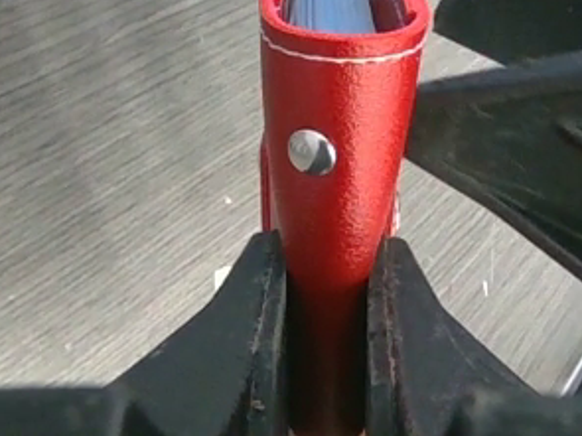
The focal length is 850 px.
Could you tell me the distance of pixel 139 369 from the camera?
88 millimetres

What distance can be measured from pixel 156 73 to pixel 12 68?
0.052 meters

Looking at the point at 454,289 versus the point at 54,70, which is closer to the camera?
the point at 54,70

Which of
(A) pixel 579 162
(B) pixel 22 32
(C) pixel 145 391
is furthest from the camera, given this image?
(B) pixel 22 32

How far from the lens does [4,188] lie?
239mm

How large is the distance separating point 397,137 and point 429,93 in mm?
57

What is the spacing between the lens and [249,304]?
107 millimetres

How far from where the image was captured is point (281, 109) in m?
0.110

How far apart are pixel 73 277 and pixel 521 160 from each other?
144mm

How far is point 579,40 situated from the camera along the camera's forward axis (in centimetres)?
22.4

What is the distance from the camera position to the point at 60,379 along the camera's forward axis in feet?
0.824

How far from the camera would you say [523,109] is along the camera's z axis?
0.159 meters

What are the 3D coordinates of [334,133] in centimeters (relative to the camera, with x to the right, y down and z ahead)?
(0.6, -1.1, 10.8)

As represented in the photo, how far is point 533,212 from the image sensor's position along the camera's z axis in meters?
0.170

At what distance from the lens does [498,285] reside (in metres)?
0.448

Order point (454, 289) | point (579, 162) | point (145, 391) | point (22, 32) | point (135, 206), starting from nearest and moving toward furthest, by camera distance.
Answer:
point (145, 391) < point (579, 162) < point (22, 32) < point (135, 206) < point (454, 289)

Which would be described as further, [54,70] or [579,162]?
[54,70]

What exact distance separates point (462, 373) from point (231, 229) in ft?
0.731

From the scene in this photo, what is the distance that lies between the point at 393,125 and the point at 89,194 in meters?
0.166

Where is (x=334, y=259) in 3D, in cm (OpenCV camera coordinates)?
(0.6, 0.5, 11.7)

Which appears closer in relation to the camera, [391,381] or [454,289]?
[391,381]

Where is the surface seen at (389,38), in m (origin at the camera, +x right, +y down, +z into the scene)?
(0.012, -0.022, 0.104)

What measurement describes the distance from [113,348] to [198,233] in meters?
0.048
